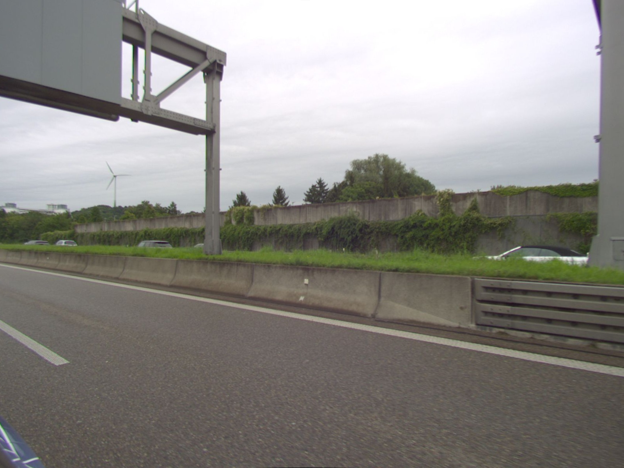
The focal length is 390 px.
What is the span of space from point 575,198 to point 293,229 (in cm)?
2853

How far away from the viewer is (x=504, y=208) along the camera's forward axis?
33.7 m

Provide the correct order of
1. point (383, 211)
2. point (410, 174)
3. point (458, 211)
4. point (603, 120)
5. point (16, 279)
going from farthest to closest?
1. point (410, 174)
2. point (383, 211)
3. point (458, 211)
4. point (16, 279)
5. point (603, 120)

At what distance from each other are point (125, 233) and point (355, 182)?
47726 millimetres

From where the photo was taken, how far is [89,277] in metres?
15.3

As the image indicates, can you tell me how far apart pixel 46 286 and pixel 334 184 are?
189 ft

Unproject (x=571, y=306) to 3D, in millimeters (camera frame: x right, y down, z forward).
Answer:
(1607, 437, 2434)

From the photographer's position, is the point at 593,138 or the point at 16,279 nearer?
the point at 593,138

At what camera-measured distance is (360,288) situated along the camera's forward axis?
7.21 meters

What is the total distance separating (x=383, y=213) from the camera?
40512 mm

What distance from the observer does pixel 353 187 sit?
67716 mm

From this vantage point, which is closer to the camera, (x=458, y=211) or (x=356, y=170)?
(x=458, y=211)

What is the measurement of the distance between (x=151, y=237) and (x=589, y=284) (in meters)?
75.3

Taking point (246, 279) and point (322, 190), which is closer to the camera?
point (246, 279)

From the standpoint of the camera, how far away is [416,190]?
2228 inches

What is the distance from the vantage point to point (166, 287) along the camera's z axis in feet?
37.7

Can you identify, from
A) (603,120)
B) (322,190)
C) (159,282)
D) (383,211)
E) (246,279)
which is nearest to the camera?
(603,120)

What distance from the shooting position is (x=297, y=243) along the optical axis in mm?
47609

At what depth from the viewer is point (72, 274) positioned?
1649cm

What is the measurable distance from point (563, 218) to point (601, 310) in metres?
33.3

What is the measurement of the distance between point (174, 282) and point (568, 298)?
417 inches

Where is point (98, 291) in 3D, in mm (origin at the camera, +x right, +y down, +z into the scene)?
(-6077, 1584, 11000)

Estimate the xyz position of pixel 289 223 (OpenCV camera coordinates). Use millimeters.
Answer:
(-2908, -1312, 49354)
